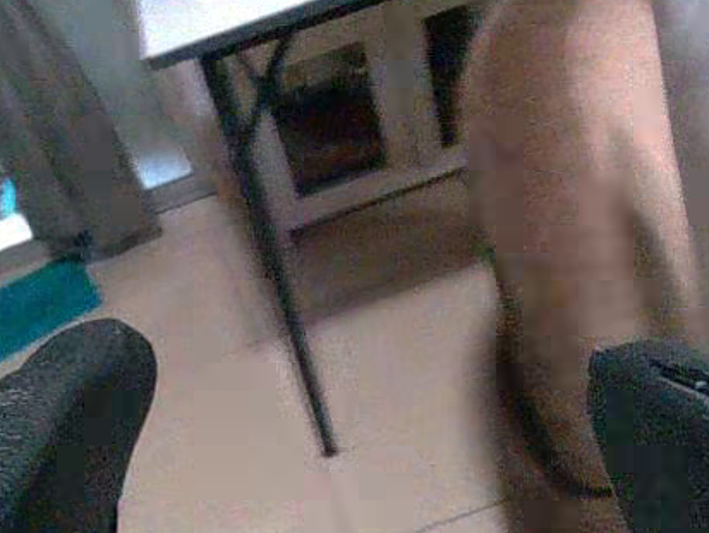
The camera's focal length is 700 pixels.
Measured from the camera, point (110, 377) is eight centimetres away.
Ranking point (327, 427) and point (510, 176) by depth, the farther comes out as point (327, 427).
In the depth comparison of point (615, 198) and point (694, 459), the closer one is point (694, 459).
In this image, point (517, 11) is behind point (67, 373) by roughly fifty-seven centimetres.
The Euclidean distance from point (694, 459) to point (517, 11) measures sixty-three centimetres.
